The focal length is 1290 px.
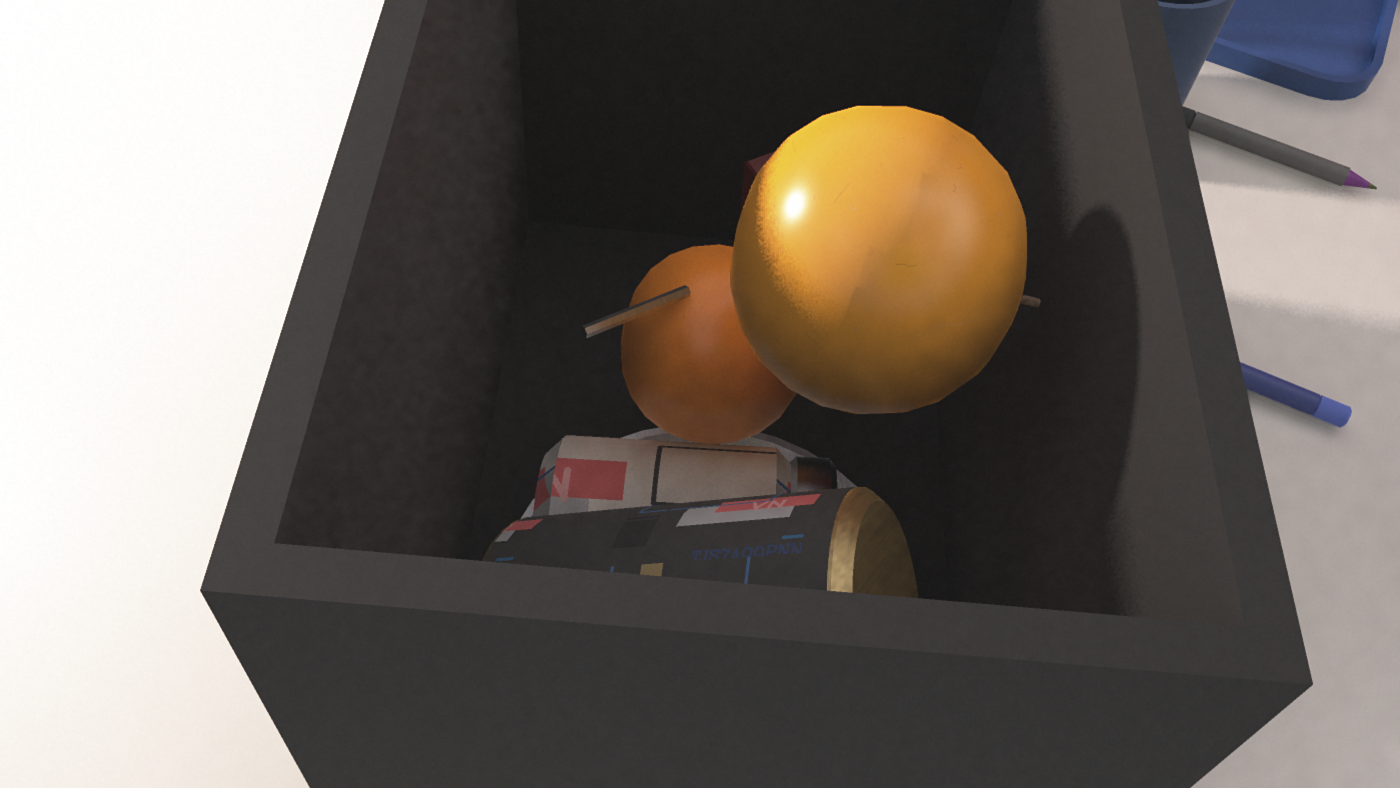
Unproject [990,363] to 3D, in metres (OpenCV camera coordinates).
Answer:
(0.101, -0.011, 0.446)

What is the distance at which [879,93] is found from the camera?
50.0 centimetres

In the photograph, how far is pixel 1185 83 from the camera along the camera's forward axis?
0.584 metres

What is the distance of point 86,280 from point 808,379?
35.7 centimetres

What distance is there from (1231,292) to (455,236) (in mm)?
367

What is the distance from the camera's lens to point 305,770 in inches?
12.04

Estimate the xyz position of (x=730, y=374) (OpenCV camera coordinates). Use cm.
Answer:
(1.0, -0.6, 40.2)

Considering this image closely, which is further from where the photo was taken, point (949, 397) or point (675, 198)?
point (675, 198)

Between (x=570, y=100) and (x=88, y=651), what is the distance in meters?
0.270

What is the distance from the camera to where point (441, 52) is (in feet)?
1.134

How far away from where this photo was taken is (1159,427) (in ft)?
0.945

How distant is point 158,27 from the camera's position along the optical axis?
0.631 meters

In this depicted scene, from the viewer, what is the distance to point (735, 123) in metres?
0.517

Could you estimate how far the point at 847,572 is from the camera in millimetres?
309

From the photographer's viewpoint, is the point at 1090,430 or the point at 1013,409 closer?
the point at 1090,430

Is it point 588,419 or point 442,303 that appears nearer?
point 442,303

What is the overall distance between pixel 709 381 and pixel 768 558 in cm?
9.7
